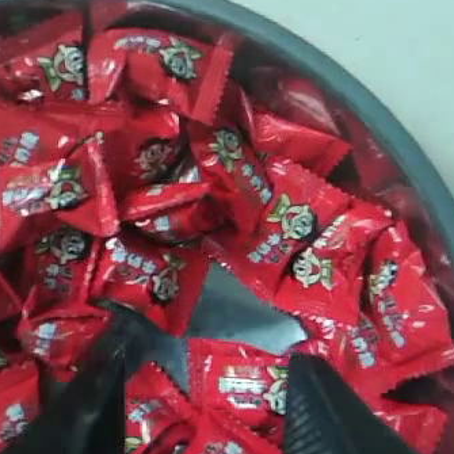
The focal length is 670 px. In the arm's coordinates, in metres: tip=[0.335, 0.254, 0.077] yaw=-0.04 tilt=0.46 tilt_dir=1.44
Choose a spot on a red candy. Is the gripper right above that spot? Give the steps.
Red candy: at (178, 72)
Where the gripper would land: (189, 355)
Offset right in the image ≈ -0.006 m
Offset up in the image ≈ 0.082 m
Image right, in the arm's axes = (cos(yaw), sin(yaw)) = (cos(-0.04), sin(-0.04)) = (0.999, -0.040)
Image up, in the arm's axes = (-sin(yaw), cos(yaw)) = (0.040, 0.999)
Move = offset right × image right + offset up × image up = -0.006 × (0.999, -0.040) + 0.082 × (0.040, 0.999) = (-0.003, 0.082) m
Target = tip + move = (0.335, 0.254) + (-0.003, 0.082) = (0.332, 0.336) m
Length of the move = √((-0.003)² + 0.082²) = 0.082 m
Lined up (within 0.02 m)? 0.082 ≥ 0.02, so no
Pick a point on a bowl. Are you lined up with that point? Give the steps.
Bowl: at (298, 81)
Where the gripper would land: (189, 355)
Offset right in the image ≈ 0.031 m
Offset up in the image ≈ 0.084 m
Image right, in the arm's axes = (cos(yaw), sin(yaw)) = (cos(-0.04), sin(-0.04)) = (0.999, -0.040)
Image up, in the arm's axes = (-sin(yaw), cos(yaw)) = (0.040, 0.999)
Move = offset right × image right + offset up × image up = 0.031 × (0.999, -0.040) + 0.084 × (0.040, 0.999) = (0.034, 0.083) m
Target = tip + move = (0.335, 0.254) + (0.034, 0.083) = (0.369, 0.337) m
Length of the move = √(0.034² + 0.083²) = 0.090 m
Lined up (within 0.02 m)? 0.090 ≥ 0.02, so no
